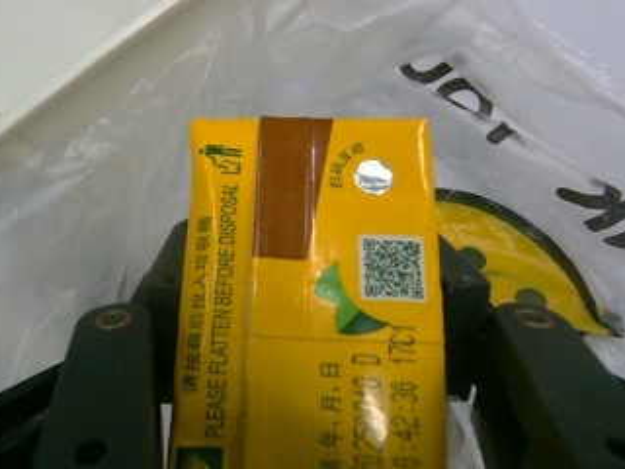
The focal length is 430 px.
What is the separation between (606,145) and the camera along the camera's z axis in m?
0.167

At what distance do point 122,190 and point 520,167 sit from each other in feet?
0.535

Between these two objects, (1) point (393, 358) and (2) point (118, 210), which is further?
(2) point (118, 210)

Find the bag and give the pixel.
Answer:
(57,255)

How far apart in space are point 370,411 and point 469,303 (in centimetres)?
2.6

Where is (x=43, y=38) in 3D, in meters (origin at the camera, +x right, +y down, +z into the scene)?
(-0.148, -0.108, 0.220)

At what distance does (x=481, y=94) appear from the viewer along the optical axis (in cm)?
19.1

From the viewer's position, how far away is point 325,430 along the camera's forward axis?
0.067 meters

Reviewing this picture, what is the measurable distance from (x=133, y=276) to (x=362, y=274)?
0.456 ft

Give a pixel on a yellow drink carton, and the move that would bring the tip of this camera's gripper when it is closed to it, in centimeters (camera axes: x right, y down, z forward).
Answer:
(331, 294), offset (0.4, 0.4, -4.0)

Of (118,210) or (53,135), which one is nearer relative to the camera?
(53,135)

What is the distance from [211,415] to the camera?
6.8 cm

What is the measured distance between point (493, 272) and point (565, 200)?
0.041 m

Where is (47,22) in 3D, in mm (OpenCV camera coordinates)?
(-148, -119, 223)

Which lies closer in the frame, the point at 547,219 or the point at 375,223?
the point at 375,223

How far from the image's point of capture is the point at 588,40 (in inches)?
9.02

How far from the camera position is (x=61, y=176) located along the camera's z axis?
0.126 meters

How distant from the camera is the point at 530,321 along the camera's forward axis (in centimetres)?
7.4

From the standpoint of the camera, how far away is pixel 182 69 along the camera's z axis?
0.151 metres
